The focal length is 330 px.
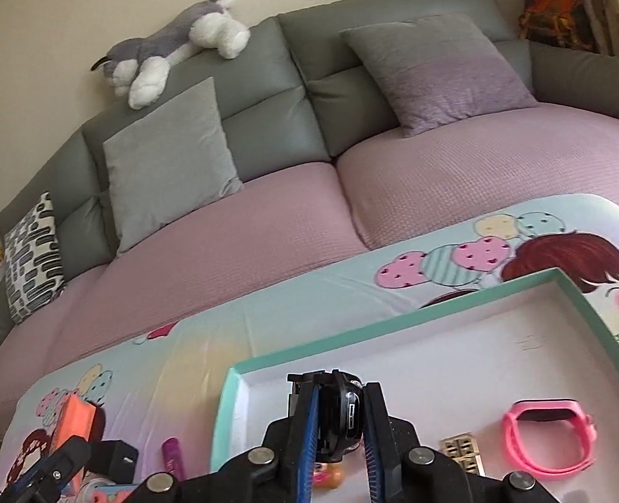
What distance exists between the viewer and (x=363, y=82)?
2.727 ft

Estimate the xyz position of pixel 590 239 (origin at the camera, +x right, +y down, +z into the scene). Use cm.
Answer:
(28.5, -2.7, 25.1)

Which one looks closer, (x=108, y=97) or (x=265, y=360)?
(x=265, y=360)

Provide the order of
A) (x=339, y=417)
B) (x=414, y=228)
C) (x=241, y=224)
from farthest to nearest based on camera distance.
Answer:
(x=241, y=224)
(x=414, y=228)
(x=339, y=417)

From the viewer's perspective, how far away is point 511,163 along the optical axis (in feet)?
1.480

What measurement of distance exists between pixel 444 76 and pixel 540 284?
2.209ft

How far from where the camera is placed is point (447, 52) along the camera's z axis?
69.6cm

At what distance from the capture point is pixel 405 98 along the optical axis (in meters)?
0.714

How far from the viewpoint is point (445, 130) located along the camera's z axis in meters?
0.672

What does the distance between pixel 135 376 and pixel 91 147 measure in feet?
3.421

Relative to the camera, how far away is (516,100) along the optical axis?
0.680 metres

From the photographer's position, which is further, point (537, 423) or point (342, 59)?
point (342, 59)

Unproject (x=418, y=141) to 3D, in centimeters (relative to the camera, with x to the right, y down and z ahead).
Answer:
(22.7, -24.4, 66.1)

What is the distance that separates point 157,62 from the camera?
2.931 feet

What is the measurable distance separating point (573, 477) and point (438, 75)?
0.826 metres

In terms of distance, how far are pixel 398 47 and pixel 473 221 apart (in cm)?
61.5

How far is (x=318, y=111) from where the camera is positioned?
2.986ft

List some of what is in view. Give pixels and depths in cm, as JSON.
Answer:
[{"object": "black toy car", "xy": [342, 419], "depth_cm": 10.3}, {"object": "tray", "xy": [616, 351], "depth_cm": 14.0}]
